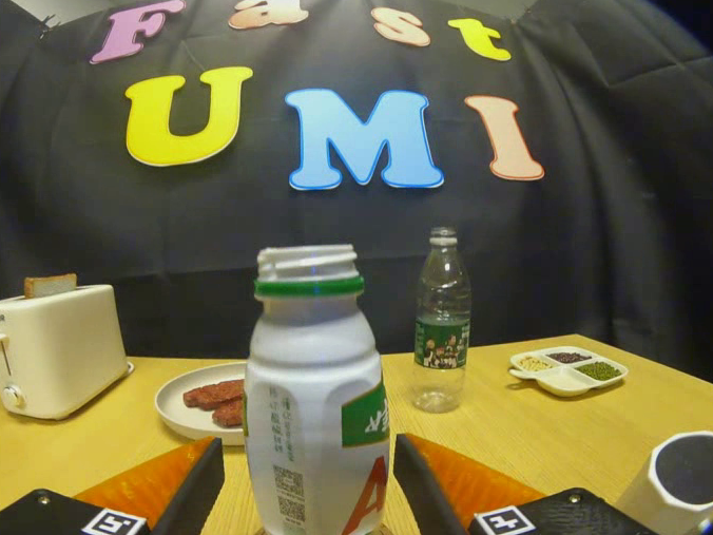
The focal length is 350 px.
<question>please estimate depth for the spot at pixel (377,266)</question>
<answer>Approx. 0.729 metres.</answer>
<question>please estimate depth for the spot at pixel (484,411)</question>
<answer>Approx. 0.349 metres.</answer>
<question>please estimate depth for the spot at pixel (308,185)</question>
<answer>Approx. 0.719 metres.</answer>
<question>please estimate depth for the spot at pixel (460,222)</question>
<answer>Approx. 0.752 metres.</answer>
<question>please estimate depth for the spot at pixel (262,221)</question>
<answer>Approx. 0.696 metres.</answer>
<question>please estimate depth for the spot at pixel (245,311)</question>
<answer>Approx. 0.678 metres.</answer>
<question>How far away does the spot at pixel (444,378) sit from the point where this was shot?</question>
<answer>Approx. 0.358 metres.</answer>
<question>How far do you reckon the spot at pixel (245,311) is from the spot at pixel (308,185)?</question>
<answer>Approx. 0.334 metres.</answer>
